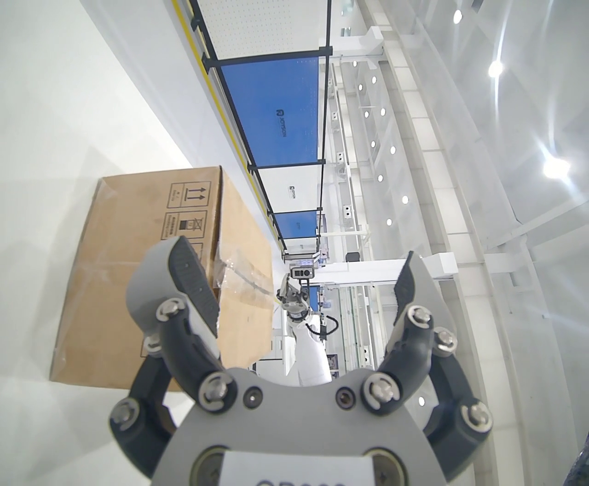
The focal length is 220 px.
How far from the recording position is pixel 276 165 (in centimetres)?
326.4

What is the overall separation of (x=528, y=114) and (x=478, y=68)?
154.9 centimetres

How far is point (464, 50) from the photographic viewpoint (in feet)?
14.12

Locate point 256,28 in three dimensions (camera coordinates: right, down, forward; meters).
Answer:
(-0.371, -1.781, 1.726)

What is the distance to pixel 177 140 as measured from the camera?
151.4 centimetres

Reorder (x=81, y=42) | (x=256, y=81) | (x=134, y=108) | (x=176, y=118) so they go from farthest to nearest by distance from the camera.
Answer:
1. (x=256, y=81)
2. (x=176, y=118)
3. (x=134, y=108)
4. (x=81, y=42)

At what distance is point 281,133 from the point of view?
2744 millimetres

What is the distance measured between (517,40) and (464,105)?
150.2 centimetres

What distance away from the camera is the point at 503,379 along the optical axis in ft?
13.07

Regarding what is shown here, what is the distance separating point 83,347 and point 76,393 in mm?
66

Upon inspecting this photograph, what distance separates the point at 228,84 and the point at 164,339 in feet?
8.96

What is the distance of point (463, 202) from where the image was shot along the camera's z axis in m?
4.95

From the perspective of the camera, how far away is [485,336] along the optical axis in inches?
168.18

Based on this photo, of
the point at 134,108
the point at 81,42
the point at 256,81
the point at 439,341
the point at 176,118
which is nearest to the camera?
the point at 439,341

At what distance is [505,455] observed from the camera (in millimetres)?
3554

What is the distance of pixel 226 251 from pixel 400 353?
220 millimetres

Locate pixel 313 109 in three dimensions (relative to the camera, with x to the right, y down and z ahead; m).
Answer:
(0.144, -1.499, 2.442)

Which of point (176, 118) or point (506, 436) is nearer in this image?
point (176, 118)

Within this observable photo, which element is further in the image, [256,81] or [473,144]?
[473,144]

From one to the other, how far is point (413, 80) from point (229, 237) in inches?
312.99

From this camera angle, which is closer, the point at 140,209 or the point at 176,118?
the point at 140,209

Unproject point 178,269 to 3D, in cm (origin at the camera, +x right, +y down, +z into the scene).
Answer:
(-5.1, 1.1, 9.1)

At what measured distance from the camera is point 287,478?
4.5cm
